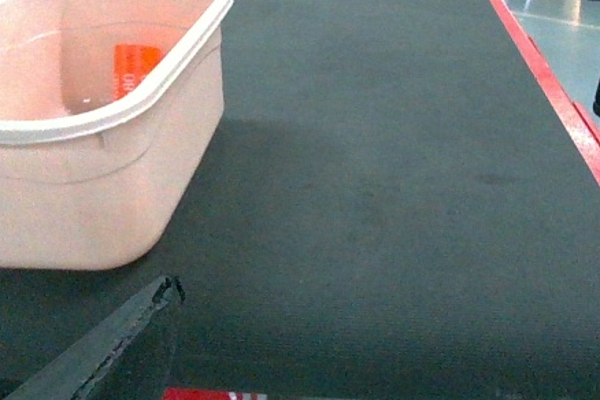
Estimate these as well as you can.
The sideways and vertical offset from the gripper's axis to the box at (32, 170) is 21.3 cm left and 10.6 cm down.
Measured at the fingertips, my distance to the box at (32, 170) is 32.5 cm.
